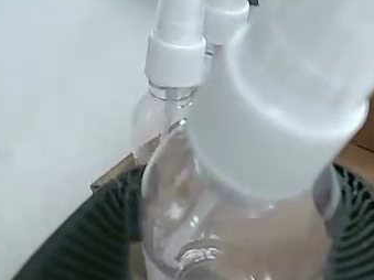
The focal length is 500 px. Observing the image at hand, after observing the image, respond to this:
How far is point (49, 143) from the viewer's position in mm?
356

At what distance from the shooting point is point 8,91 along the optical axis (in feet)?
1.35

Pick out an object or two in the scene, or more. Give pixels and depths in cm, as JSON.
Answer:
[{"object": "bottle", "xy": [234, 265], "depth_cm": 11.2}]

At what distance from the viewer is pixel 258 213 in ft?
0.35

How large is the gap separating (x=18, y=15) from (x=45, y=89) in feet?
0.51

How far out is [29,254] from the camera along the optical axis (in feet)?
0.93

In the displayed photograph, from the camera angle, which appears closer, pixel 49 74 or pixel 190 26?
pixel 190 26

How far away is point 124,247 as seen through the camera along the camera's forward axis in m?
0.10

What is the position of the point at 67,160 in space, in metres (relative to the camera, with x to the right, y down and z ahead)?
(-0.078, 0.013, 0.342)

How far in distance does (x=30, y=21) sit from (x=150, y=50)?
1.191 feet

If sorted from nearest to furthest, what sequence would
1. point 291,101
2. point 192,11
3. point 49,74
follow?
1. point 291,101
2. point 192,11
3. point 49,74

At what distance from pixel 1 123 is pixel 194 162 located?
0.31 metres

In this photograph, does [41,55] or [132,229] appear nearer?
[132,229]

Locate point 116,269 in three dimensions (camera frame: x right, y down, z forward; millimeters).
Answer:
(-13, 23, 96)

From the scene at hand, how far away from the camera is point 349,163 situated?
0.31 metres

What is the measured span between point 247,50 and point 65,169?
0.868ft

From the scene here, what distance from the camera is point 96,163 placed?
336 mm

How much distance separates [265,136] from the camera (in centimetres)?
8.8
